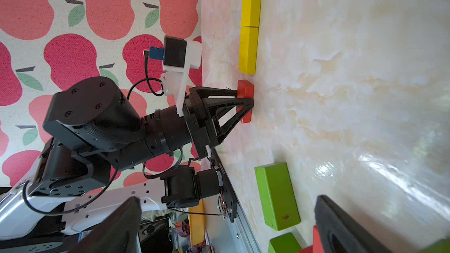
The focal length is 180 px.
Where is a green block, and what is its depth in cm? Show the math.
Pixel: (274, 181)
Endpoints: (260, 200), (293, 193)
Span in the image = sqrt((293 - 260)**2 + (200 - 193)**2) = 34 px
True span ~ 3.7 cm
Depth = focal length * true span / span in the image = 180 * 3.7 / 34 = 19.6 cm
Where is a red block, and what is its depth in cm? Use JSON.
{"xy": [245, 86], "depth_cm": 27.2}
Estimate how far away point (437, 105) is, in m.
0.091
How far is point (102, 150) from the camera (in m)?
0.207
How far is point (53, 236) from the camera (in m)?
0.331
